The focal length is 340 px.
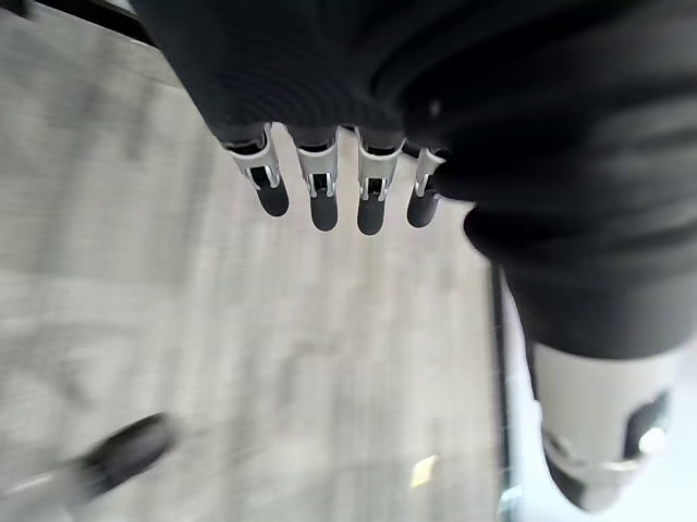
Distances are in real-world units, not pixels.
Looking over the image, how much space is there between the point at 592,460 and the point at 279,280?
598 mm

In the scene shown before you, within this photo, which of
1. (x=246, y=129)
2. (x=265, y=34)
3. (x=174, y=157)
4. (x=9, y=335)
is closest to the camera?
(x=265, y=34)

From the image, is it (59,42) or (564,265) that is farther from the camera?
(59,42)

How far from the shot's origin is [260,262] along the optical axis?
63.5cm

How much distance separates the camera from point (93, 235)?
508 millimetres

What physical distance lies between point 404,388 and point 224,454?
38.6cm

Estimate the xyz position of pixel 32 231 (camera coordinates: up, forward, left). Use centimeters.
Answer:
(7.0, 47.2, 45.0)

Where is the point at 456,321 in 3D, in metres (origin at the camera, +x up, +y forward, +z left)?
(-0.104, 0.883, -0.259)

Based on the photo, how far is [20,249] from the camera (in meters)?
0.461

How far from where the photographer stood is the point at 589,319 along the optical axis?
0.068m

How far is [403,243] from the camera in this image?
33.25 inches

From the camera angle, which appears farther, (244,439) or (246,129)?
(244,439)

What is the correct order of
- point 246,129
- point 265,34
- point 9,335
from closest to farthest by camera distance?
point 265,34, point 246,129, point 9,335

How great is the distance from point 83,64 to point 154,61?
110 mm

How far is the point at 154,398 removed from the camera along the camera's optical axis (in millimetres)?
505

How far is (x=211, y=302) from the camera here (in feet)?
1.887

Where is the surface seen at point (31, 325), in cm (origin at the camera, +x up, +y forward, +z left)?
(-5.9, 45.1, 43.2)

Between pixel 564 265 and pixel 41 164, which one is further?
pixel 41 164

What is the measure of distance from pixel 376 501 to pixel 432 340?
36.0 centimetres

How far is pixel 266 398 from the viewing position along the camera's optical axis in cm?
59.2

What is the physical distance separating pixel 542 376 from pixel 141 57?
78.7cm

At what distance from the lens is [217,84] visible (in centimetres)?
7.2

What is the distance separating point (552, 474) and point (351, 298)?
2.063 feet
